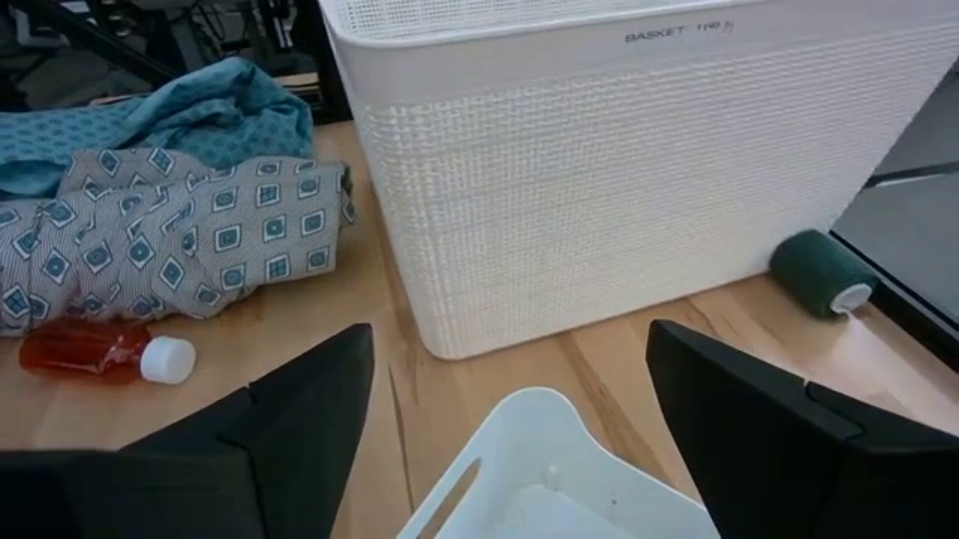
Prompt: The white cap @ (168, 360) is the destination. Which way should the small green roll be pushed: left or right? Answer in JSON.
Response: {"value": "left"}

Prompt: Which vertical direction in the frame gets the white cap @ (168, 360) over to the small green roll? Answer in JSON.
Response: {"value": "up"}

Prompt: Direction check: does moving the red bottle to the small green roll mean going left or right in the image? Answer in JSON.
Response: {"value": "right"}

